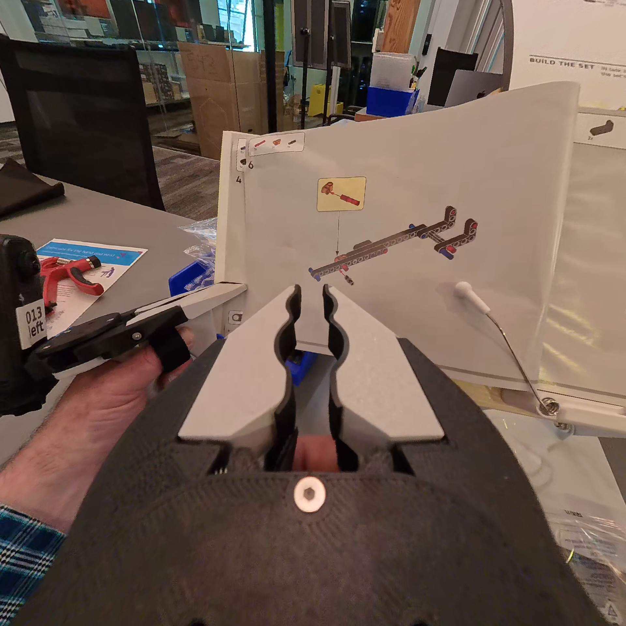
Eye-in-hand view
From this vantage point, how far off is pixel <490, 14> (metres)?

2.760 m

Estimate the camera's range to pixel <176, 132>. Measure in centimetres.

340.8 cm

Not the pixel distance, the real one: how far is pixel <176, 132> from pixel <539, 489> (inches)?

176.9 in

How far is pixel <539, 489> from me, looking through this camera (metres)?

0.288 m

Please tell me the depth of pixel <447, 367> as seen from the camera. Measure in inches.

7.2 in

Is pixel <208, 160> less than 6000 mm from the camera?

Yes

